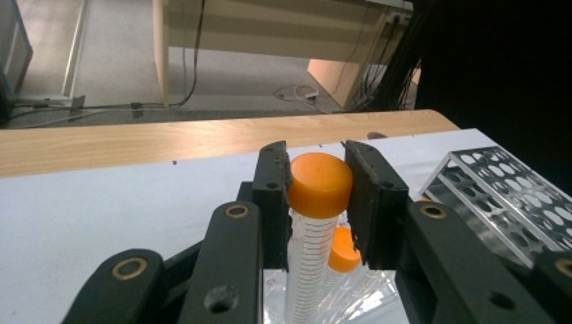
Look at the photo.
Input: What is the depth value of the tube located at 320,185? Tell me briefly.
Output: About 9.3 centimetres from the camera.
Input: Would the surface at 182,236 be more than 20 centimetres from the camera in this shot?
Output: Yes
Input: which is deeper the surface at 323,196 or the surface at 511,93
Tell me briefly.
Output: I think the surface at 511,93.
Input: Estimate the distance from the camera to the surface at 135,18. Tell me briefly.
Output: Somewhere near 237.3 centimetres.
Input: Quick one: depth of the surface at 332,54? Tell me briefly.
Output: Close to 166.8 centimetres.
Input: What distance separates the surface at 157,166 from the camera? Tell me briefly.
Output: Looks like 31.8 centimetres.
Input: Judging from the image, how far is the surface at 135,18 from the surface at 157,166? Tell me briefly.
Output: I'd say 260.8 centimetres.
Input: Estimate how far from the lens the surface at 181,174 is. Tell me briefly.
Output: Close to 31.7 centimetres.
